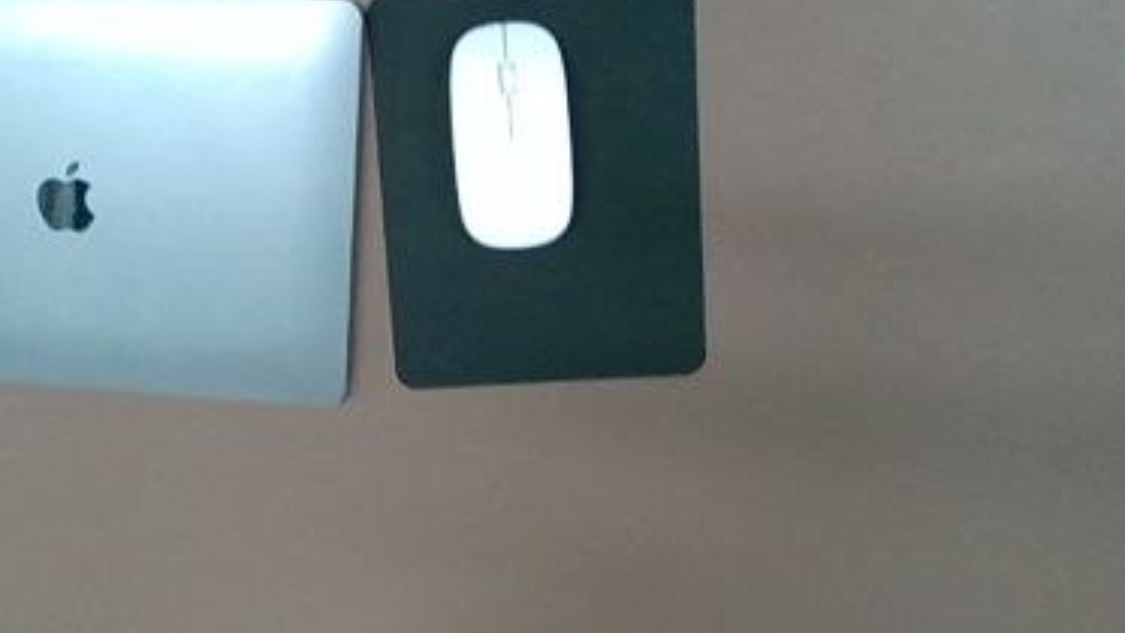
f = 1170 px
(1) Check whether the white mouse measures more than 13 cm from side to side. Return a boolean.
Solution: False
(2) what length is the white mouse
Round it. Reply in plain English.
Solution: Around 11 cm long.
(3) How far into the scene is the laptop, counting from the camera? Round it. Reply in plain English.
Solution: It's 61 cm away.
